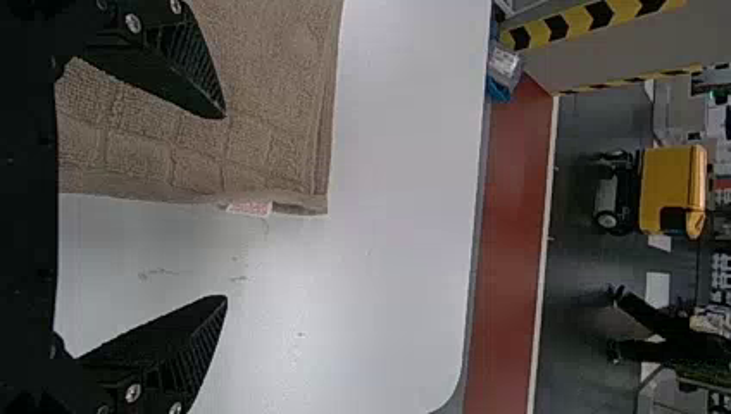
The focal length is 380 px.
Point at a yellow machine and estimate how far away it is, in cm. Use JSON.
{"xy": [650, 194], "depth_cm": 312.8}
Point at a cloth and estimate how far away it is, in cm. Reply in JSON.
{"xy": [143, 152], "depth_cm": 19.5}
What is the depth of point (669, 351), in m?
4.219
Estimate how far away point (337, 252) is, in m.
0.298
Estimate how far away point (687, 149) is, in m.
3.064
